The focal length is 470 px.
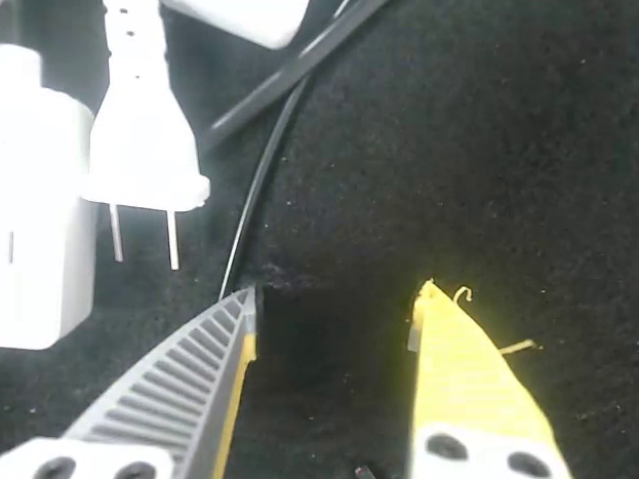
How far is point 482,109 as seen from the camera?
0.11 meters

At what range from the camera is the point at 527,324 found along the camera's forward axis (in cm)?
12.9

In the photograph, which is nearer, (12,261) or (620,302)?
(12,261)

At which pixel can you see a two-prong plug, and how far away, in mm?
(145, 148), 87 mm

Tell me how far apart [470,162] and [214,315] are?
7.1cm

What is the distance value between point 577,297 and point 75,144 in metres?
0.13

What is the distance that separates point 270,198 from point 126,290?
4.1cm

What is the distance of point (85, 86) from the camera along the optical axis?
9.9 cm

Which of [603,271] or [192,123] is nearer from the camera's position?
[192,123]

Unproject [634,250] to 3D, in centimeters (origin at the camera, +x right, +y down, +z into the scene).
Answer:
(8.4, 0.3, 12.8)

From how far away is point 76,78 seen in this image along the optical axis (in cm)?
9.8

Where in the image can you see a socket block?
(36,221)

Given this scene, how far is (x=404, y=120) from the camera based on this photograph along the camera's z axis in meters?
0.11

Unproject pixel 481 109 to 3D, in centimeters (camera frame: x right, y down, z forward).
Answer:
(3.9, -3.1, 11.2)

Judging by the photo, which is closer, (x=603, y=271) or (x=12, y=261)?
(x=12, y=261)

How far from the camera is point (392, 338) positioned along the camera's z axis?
12.4 centimetres

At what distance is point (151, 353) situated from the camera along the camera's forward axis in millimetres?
94

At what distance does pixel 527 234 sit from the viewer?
0.12m

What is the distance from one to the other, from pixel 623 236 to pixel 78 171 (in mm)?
133
